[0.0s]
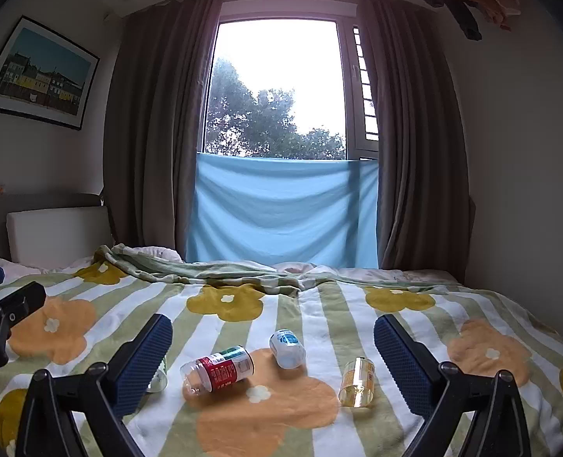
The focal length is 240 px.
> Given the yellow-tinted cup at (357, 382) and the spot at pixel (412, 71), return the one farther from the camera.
spot at pixel (412, 71)
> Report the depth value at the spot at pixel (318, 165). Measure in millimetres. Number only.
1296
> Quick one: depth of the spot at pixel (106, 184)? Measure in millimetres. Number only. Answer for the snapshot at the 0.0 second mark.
1087
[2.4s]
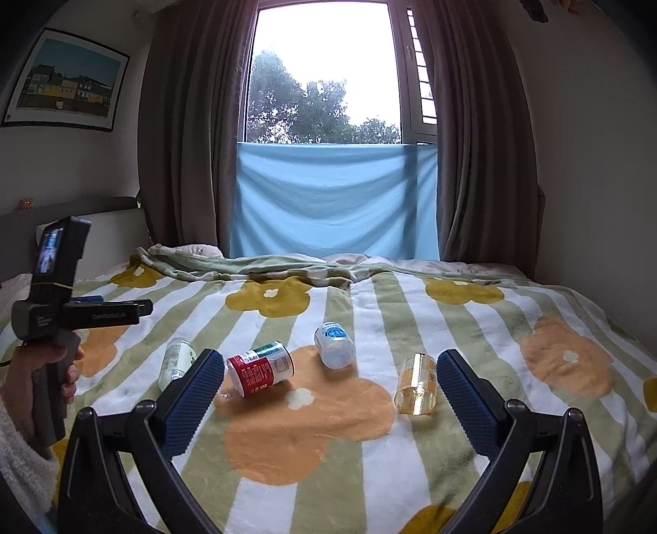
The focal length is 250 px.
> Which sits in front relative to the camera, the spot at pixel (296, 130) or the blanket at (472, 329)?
blanket at (472, 329)
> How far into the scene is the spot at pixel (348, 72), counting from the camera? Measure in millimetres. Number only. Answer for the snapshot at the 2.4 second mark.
1035
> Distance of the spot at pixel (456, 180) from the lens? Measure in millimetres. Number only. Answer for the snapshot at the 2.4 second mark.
990
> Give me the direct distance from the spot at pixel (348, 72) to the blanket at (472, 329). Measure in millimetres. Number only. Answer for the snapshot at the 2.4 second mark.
1376
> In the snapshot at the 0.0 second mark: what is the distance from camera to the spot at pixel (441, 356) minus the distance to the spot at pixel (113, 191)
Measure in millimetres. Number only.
-704
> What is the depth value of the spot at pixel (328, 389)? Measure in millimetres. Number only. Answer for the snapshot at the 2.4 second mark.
371
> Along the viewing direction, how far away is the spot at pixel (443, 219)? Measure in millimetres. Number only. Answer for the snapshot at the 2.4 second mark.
1081
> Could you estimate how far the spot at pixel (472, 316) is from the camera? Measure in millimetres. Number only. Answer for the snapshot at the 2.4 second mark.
519
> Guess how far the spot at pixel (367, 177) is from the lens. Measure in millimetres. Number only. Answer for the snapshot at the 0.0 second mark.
1293
